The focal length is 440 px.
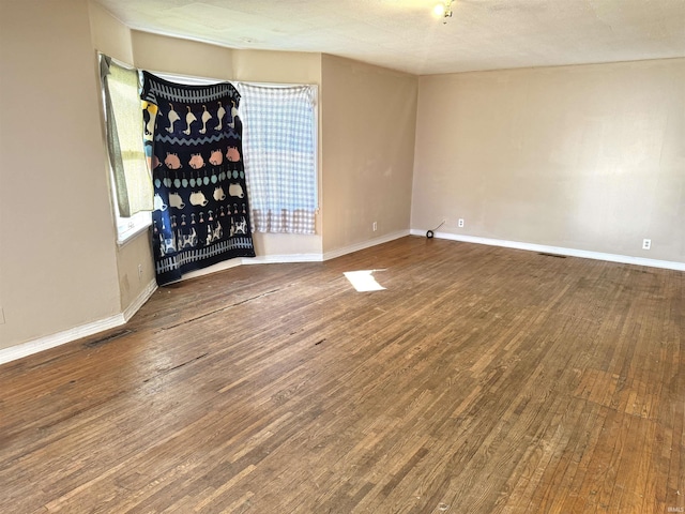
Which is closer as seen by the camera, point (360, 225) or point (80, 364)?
point (80, 364)

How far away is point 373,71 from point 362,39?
5.47 ft

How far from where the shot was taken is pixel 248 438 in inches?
86.3

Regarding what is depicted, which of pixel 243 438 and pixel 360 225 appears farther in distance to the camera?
pixel 360 225

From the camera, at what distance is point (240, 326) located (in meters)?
3.52

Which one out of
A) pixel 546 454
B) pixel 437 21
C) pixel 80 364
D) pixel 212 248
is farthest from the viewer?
pixel 212 248

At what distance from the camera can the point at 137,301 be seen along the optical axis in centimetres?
382

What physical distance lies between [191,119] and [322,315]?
92.6 inches

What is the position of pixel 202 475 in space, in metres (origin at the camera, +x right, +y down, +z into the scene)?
(-0.62, 0.97, 1.94)

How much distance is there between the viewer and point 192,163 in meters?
4.43

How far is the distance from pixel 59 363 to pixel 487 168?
5582 mm

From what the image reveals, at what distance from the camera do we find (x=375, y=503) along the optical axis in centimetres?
180

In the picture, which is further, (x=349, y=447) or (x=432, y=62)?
(x=432, y=62)

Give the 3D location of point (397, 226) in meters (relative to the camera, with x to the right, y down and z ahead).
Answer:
(0.86, -0.47, 6.82)

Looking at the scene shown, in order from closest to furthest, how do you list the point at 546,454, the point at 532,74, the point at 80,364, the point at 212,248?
the point at 546,454 < the point at 80,364 < the point at 212,248 < the point at 532,74

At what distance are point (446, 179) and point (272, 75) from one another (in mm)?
3112

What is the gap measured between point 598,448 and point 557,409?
33cm

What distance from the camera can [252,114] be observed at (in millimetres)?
4777

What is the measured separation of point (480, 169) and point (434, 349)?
13.1ft

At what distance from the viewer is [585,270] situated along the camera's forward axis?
518 centimetres

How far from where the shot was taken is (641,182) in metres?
5.27

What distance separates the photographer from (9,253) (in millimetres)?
2820

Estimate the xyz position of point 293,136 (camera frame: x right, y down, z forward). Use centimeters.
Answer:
(-55, -136, 496)
